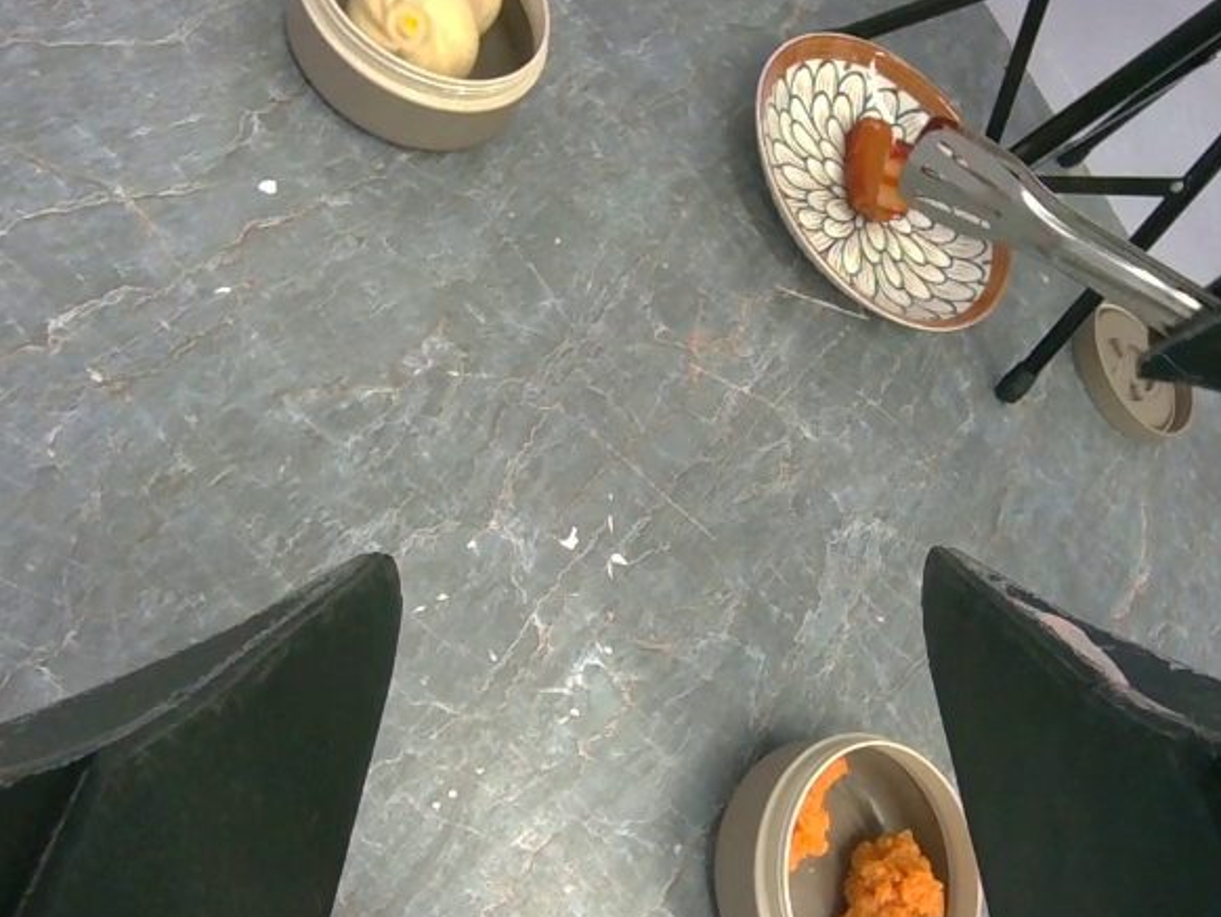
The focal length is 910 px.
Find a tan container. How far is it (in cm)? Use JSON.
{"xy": [429, 110], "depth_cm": 40.1}
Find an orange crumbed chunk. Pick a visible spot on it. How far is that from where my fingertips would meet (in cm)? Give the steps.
Where the fingertips would meet: pixel (656, 571), depth ≈ 14.9 cm
Orange crumbed chunk: pixel (892, 886), depth ≈ 40.1 cm
Ahead = object depth - fingertip depth = 40.1 - 14.9 = 25.2 cm
Right of the fingertips ≈ 10.1 cm
Down from the fingertips ≈ 17.2 cm
Straight-line distance = sqrt(ahead^2 + right^2 + down^2) = sqrt(25.2^2 + 10.1^2 + 17.2^2) = 32.1 cm
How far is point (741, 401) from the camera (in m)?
0.49
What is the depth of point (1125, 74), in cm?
54.2
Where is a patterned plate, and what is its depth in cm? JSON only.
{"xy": [917, 271], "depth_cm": 58.5}
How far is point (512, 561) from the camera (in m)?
0.40
